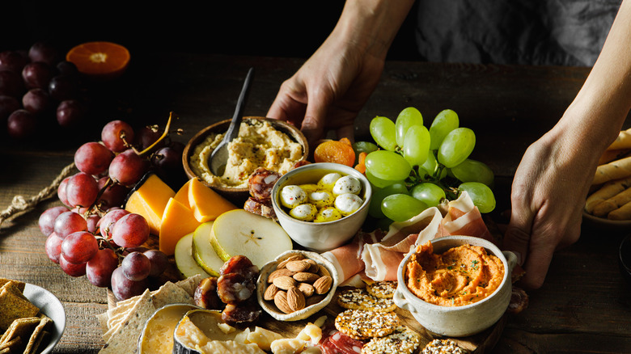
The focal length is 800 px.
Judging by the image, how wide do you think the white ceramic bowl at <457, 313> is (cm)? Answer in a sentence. The width across the white ceramic bowl at <457, 313> works out to 10.2 cm.
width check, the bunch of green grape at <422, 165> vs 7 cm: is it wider yes
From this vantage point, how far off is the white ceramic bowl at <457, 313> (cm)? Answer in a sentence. The camera sees the white ceramic bowl at <457, 313> at a depth of 70.4 cm.
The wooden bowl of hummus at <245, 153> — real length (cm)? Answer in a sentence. The estimate for the length of the wooden bowl of hummus at <245, 153> is 14.0 cm.
